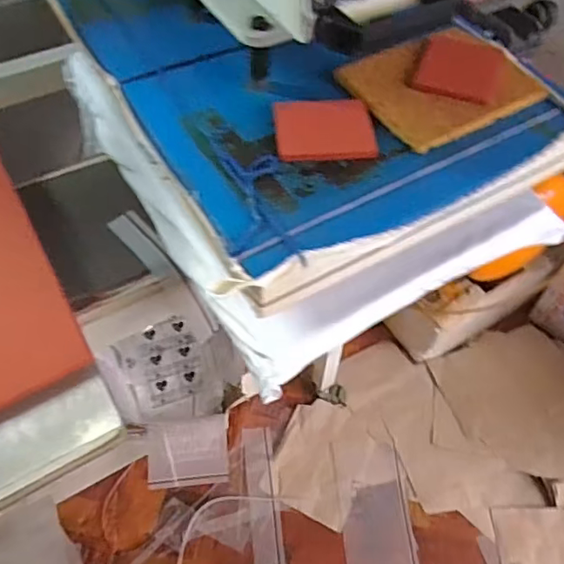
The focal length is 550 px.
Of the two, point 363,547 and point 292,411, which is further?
point 292,411

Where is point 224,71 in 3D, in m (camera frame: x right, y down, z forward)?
(-0.061, -0.226, 0.589)

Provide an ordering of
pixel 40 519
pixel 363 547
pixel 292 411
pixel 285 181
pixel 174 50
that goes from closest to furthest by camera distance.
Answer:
1. pixel 285 181
2. pixel 174 50
3. pixel 40 519
4. pixel 363 547
5. pixel 292 411

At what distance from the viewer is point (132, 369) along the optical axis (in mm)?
1183

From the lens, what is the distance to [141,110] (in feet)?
1.812

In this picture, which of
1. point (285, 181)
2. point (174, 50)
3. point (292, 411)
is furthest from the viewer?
point (292, 411)

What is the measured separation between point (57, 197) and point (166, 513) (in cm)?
86.2

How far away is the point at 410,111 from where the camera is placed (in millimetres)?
539

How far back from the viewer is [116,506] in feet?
4.361

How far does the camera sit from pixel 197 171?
1.660 ft

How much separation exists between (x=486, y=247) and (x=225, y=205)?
1.128 ft

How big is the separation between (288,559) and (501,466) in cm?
56.6

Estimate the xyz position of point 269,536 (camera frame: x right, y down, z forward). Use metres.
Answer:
(-0.030, 0.597, 1.285)

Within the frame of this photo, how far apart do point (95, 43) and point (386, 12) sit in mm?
342

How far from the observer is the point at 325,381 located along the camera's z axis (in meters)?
1.313

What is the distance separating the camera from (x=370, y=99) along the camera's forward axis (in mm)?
547

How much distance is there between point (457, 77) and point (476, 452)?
1.071 meters

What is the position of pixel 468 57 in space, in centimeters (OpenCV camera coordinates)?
(19.8, -23.8, 58.1)

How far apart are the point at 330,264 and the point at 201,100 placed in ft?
0.774

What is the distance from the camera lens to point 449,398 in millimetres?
1447

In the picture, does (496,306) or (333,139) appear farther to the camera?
(496,306)

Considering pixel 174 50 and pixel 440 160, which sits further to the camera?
pixel 174 50

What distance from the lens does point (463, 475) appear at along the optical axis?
1354 mm
